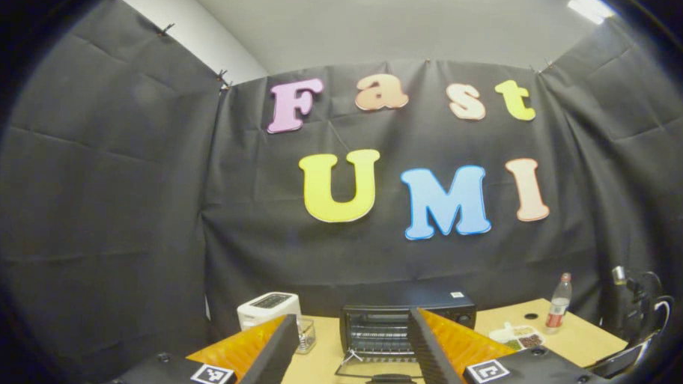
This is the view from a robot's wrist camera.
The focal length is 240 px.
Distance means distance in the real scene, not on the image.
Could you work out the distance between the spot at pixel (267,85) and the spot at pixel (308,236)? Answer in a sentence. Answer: Taking depth into account, the spot at pixel (267,85) and the spot at pixel (308,236) are 104 centimetres apart.
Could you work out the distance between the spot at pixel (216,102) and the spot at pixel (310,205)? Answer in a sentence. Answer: Taking depth into account, the spot at pixel (216,102) and the spot at pixel (310,205) are 101 centimetres apart.
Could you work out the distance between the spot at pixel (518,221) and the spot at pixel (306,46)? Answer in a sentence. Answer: Taking depth into account, the spot at pixel (518,221) and the spot at pixel (306,46) are 277 centimetres apart.
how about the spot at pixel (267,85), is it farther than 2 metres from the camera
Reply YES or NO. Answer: NO
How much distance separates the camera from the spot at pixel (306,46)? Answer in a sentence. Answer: Seen from the camera, the spot at pixel (306,46) lies at a depth of 227 centimetres.
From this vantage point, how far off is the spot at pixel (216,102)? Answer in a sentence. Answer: The depth of the spot at pixel (216,102) is 127 centimetres.
